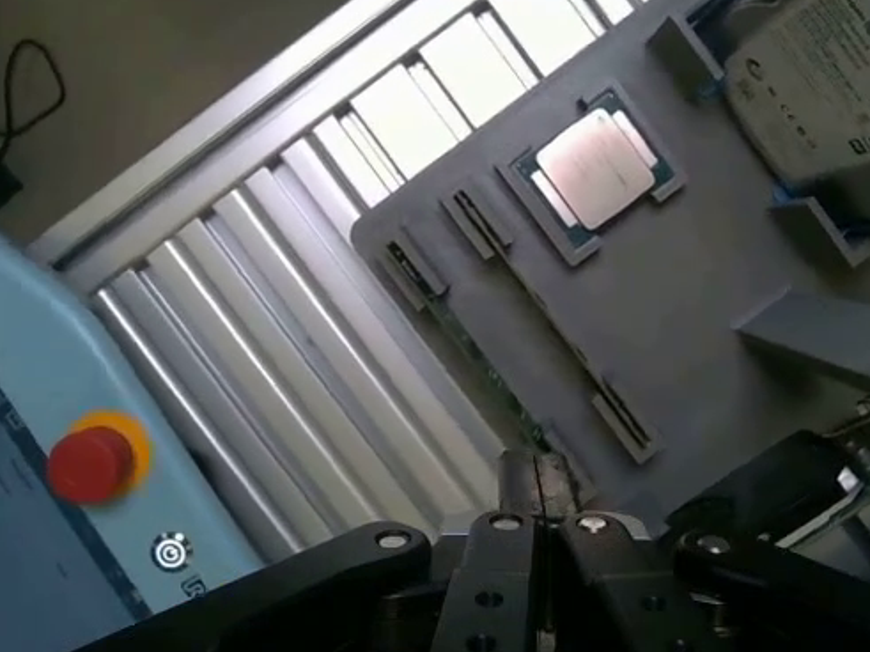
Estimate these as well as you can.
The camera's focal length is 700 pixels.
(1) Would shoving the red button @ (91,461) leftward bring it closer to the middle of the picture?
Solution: no
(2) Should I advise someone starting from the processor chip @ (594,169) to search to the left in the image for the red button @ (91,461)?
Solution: yes
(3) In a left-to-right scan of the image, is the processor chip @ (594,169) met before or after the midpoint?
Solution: after
